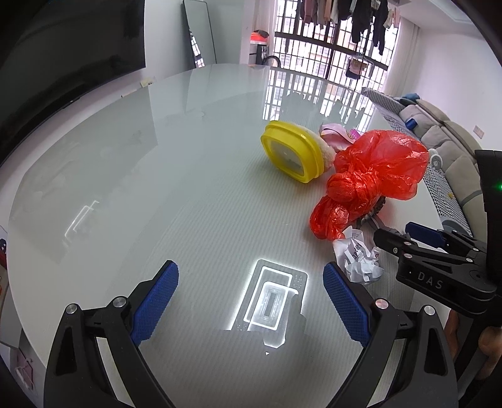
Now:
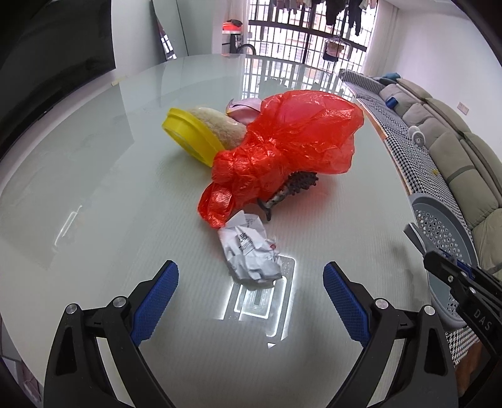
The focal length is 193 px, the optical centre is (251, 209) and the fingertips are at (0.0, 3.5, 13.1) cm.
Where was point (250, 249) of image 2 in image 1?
[362, 257]
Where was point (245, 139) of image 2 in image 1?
[350, 165]
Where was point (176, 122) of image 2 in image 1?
[287, 136]
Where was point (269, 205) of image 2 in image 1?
[362, 222]
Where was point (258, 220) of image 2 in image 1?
[361, 235]
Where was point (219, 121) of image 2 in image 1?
[319, 142]
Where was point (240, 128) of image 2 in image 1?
[332, 151]
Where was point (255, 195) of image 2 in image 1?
[362, 214]
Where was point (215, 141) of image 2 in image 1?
[320, 160]
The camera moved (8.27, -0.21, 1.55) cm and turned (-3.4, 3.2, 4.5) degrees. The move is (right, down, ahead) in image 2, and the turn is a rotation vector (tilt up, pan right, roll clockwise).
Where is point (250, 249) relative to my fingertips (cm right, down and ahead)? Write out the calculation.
In image 1: (362, 257)
Lens distortion: too large to triangulate
Depth: about 12.2 cm
Right of the camera = (x - centre x) * depth / focal length = (250 - 251) * 12.2 / 193 = -0.1 cm
Down from the camera = (y - centre y) * depth / focal length = (249 - 209) * 12.2 / 193 = 2.5 cm
From the fingertips = (right, down, depth) - fingertips = (-0.1, 2.5, 12.2) - (0.0, 3.5, 13.1) = (-0.1, -1.0, -0.9) cm
Would the fingertips close on that exact spot? maybe
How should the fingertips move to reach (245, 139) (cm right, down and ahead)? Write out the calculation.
In image 1: (350, 165)
Lens distortion: too large to triangulate
Depth: about 13.9 cm
Right of the camera: about -0.4 cm
Down from the camera: about -5.3 cm
From the fingertips = (right, down, depth) - fingertips = (-0.4, -5.3, 13.9) - (0.0, 3.5, 13.1) = (-0.4, -8.8, 0.8) cm
Would the fingertips close on that exact spot? no
